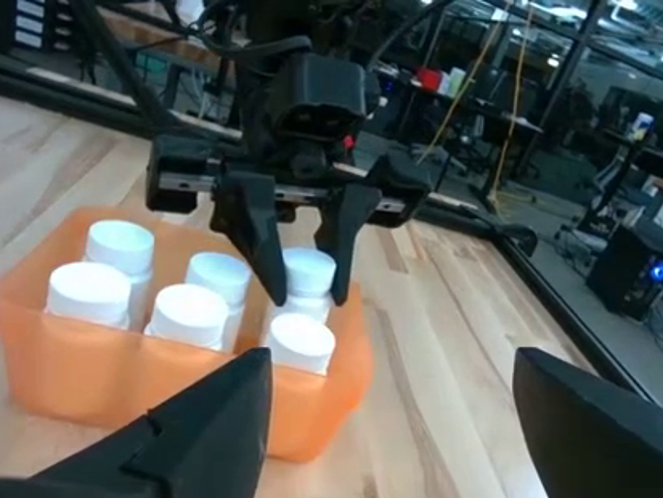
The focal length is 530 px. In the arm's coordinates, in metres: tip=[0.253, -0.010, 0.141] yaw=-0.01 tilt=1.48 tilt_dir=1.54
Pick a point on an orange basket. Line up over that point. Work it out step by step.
Orange basket: at (90, 371)
Where the gripper would land: below the image
Gap right in the image ≈ -0.106 m
Gap up in the image ≈ 0.111 m
Image right, in the arm's axes = (cos(yaw), sin(yaw)) = (cos(-0.01), sin(-0.01)) = (1.000, -0.010)
Image up, in the arm's axes = (-sin(yaw), cos(yaw)) = (0.010, 1.000)
Move = gap right · image right + gap up · image up = -0.106 · (1.000, -0.010) + 0.111 · (0.010, 1.000) = (-0.105, 0.112) m
Goal = tip + move = (0.253, -0.010) + (-0.105, 0.112) = (0.148, 0.102) m
Length of the move = √((-0.105)² + 0.112²) = 0.154 m
Lined up already (within 0.02 m)? 0.154 ≥ 0.02, so no
